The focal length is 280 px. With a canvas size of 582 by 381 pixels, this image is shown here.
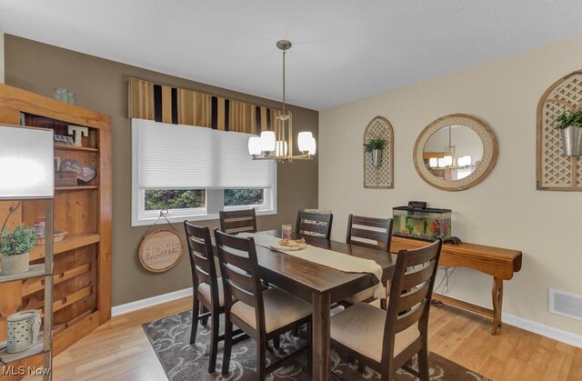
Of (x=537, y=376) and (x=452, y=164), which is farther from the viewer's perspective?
(x=452, y=164)

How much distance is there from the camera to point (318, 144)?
4578 millimetres

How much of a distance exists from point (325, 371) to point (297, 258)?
0.72m

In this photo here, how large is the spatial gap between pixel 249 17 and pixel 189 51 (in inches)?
31.5

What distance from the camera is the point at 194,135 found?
326 centimetres

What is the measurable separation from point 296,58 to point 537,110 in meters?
2.21

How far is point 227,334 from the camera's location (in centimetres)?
188

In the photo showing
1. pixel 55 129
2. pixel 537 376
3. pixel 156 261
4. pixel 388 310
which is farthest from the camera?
pixel 156 261

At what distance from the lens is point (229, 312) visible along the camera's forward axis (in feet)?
6.08

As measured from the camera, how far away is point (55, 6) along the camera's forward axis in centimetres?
193

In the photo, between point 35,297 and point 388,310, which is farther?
point 35,297

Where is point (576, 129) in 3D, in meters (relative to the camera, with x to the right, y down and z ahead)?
(2.21, -0.47, 2.17)

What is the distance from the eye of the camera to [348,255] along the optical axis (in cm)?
203

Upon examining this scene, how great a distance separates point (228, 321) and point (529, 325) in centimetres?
268

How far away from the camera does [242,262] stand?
1602mm

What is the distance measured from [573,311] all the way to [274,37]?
11.0 ft

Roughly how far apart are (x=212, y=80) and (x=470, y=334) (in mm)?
3638

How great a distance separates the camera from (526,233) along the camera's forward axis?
255cm

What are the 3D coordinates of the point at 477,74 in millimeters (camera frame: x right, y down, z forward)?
(1894, -1180, 2828)

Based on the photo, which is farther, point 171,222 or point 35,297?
point 171,222

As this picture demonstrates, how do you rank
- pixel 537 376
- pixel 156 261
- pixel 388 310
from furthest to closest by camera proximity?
1. pixel 156 261
2. pixel 537 376
3. pixel 388 310

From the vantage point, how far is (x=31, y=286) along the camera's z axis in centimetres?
201

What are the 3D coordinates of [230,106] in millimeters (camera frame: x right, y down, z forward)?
(-758, -1048, 3496)
